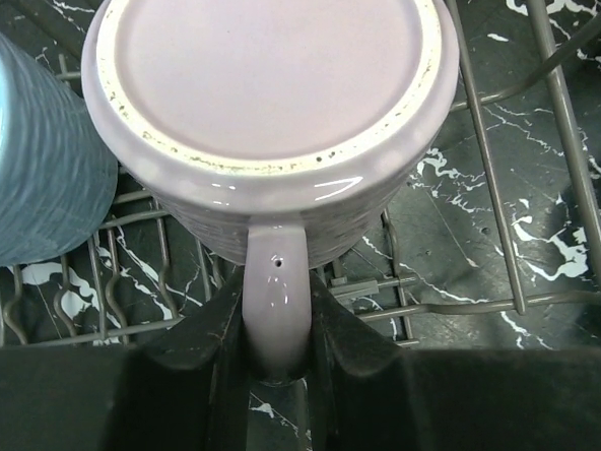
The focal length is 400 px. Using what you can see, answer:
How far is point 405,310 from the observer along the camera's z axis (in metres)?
0.19

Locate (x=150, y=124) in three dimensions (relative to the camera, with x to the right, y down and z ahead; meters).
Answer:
(-0.038, -0.025, 0.099)

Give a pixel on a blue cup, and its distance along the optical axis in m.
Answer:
(22, 176), 0.139 m

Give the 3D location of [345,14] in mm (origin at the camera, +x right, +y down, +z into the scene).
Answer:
(12, -57, 109)

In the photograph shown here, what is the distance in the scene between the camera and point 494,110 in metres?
0.20

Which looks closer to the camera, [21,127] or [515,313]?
[21,127]

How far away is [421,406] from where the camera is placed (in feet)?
0.12

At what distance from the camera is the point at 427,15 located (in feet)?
0.35

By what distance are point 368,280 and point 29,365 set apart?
172 millimetres

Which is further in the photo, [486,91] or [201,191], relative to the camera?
[486,91]

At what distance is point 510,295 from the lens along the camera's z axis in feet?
0.65

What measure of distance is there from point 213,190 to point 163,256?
12.2 cm

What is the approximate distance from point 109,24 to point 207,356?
0.303 ft

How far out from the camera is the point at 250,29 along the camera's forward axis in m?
0.11

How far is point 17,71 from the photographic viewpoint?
137 millimetres

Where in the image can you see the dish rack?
[535, 136]

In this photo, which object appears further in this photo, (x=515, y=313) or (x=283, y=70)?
(x=515, y=313)

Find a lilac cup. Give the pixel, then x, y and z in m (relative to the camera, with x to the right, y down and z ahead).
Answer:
(271, 74), at (-0.008, -0.040, 0.106)

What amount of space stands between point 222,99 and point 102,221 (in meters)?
0.14

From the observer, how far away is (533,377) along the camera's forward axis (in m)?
0.03
